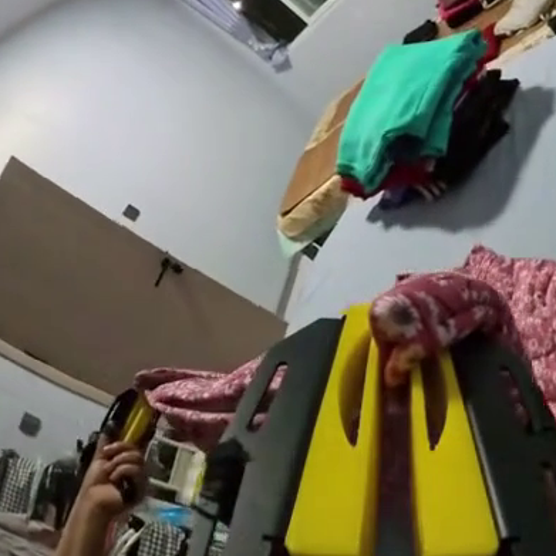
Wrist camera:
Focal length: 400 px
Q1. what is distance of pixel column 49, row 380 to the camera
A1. 1.945m

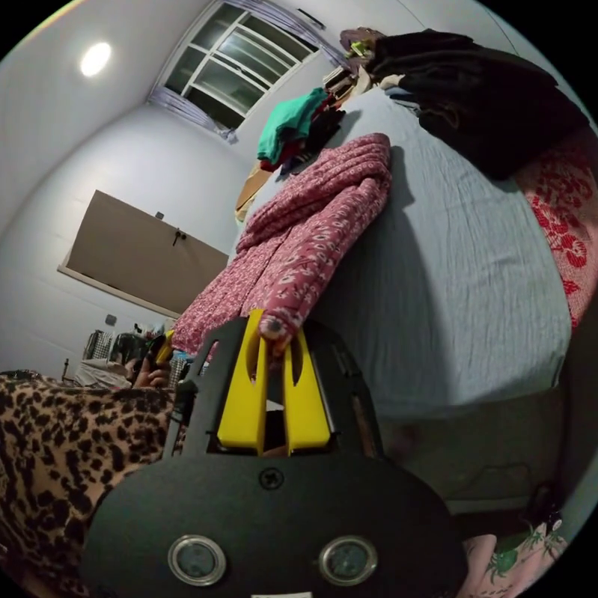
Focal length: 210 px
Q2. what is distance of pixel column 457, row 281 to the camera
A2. 0.227m

